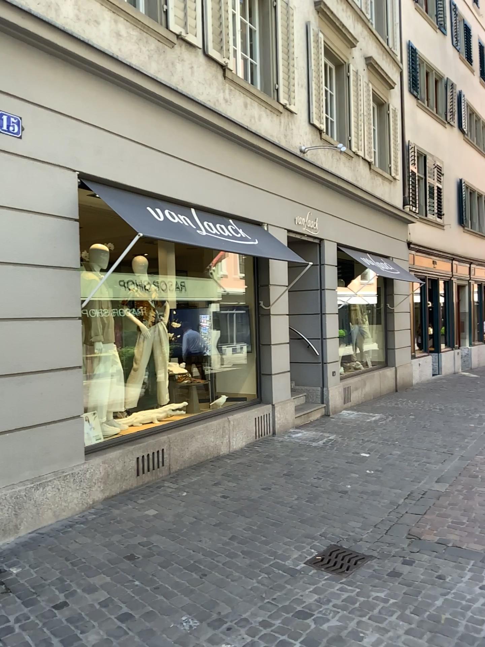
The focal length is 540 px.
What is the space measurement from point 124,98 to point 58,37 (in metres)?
0.79

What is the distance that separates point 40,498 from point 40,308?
4.70ft

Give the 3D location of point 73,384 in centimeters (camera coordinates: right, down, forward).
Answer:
(-138, 51, 435)

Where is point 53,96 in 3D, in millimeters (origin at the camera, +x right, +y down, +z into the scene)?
(-1501, -1777, 4246)

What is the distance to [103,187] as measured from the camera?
15.0 feet

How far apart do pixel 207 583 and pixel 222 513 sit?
1.09m

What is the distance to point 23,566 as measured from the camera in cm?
347

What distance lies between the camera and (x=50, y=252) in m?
4.20

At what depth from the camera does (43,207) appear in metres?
4.16

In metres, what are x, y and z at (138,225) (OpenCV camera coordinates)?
(-0.94, -0.87, 4.84)

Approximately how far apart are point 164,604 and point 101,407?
212 centimetres

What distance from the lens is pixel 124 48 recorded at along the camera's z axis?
15.2 feet

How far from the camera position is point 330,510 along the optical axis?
446cm

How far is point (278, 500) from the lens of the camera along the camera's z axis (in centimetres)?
466

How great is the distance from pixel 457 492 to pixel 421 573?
5.29 ft

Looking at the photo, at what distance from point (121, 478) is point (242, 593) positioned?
6.65ft

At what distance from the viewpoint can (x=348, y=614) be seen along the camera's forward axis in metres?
2.92

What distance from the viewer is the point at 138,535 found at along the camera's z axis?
3898 mm
